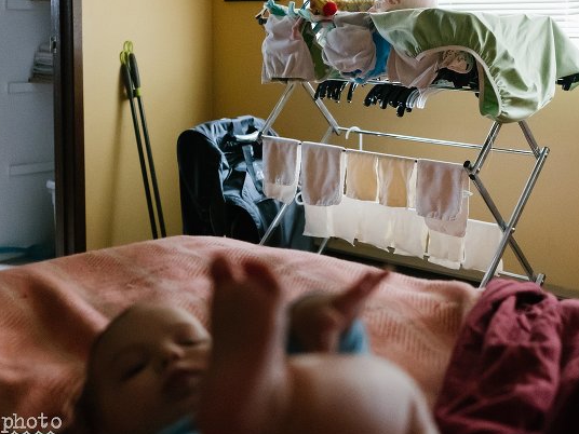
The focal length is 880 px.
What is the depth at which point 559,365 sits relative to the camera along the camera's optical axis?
1094 mm

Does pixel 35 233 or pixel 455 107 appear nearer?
pixel 455 107

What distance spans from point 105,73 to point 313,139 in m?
0.96

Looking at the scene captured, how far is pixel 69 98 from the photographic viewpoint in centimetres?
360

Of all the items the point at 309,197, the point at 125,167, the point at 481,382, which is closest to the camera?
the point at 481,382

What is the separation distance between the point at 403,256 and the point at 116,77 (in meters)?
1.44

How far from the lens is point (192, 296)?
80cm

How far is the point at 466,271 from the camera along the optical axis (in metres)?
3.50

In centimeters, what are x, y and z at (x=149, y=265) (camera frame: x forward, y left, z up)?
(161, 26, -9)

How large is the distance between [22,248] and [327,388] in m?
3.68

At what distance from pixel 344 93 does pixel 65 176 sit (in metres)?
1.23

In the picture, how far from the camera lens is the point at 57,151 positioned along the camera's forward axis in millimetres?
3656

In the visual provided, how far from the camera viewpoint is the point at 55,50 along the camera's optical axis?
11.8 feet

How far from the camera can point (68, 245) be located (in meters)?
3.71

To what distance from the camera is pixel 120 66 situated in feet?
12.3

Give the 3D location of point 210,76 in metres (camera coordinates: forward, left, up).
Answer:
(4.21, 0.38, 0.68)

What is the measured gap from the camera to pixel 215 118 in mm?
4246

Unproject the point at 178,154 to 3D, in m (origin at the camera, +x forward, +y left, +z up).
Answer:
(3.37, 0.43, 0.24)

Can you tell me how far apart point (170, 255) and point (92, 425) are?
926 millimetres

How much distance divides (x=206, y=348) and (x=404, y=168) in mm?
2372

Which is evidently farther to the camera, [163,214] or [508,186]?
[163,214]

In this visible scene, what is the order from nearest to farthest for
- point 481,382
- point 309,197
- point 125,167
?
point 481,382 → point 309,197 → point 125,167
